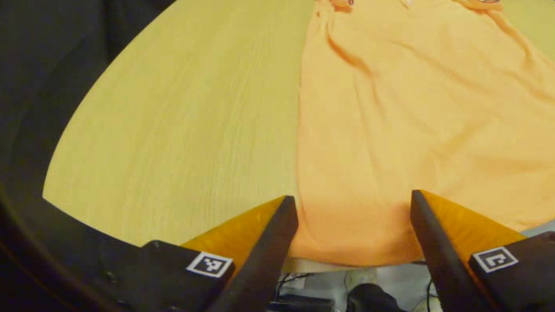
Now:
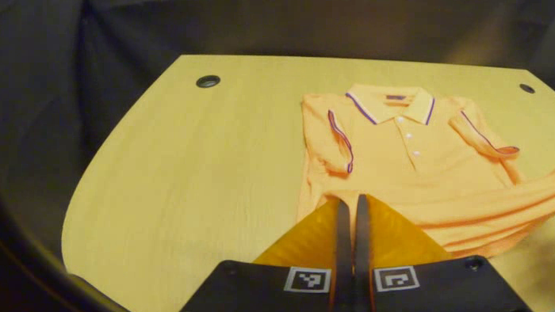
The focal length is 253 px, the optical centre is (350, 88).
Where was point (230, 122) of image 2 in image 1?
[253, 1]
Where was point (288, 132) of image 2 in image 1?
out of view
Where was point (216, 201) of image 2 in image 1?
[241, 36]
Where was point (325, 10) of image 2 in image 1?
out of view
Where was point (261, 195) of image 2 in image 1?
[280, 28]
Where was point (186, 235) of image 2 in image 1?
[210, 60]
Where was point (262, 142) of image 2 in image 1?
[281, 5]
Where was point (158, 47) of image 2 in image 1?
out of view
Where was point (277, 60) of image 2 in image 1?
out of view
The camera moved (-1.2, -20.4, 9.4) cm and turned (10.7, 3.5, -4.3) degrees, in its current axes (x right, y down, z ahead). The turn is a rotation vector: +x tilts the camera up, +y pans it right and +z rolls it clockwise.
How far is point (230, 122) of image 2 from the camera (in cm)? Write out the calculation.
In image 1: (253, 1)
Lens distortion: too large to triangulate
Depth ~ 40.9 cm
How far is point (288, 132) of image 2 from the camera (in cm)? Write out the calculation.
In image 1: out of view, so can't triangulate
Depth ~ 40.6 cm
